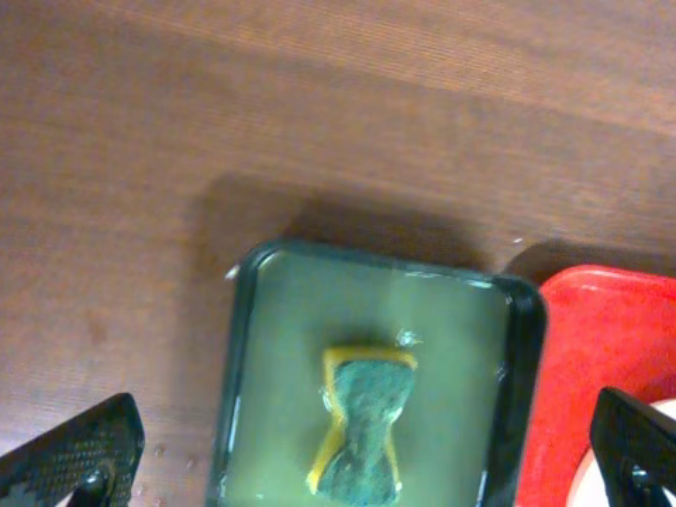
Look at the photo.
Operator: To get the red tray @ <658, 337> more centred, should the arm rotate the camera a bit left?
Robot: no
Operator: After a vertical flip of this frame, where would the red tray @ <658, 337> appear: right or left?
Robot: right
